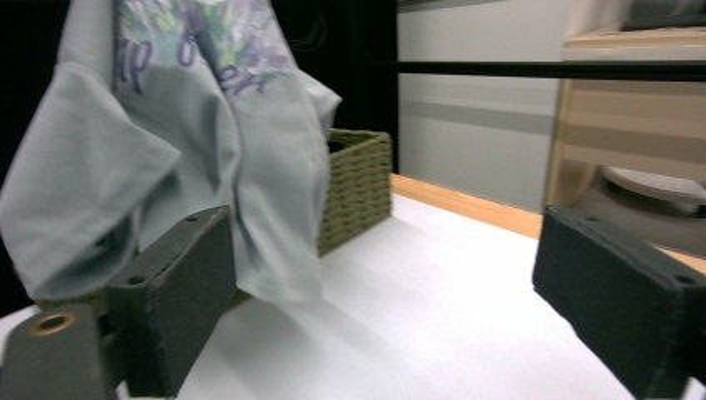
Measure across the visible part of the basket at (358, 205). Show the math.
Physical span ≈ 14.2 cm
Edges: (353, 236), (365, 131)
Span in pixels = √((365 − 353)² + (236 − 131)²) = 106 px
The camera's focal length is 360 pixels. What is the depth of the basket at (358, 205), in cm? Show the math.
Distance from the camera = focal length × physical span ÷ span in pixels = 360 × 14.2 ÷ 106 = 48.2 cm
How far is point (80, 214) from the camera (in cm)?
22.1
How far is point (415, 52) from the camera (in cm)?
158.8
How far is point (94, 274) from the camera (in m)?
0.23
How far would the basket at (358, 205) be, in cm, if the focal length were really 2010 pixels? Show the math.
Distance from the camera = focal length × physical span ÷ span in pixels = 2010 × 14.2 ÷ 106 = 269.3 cm
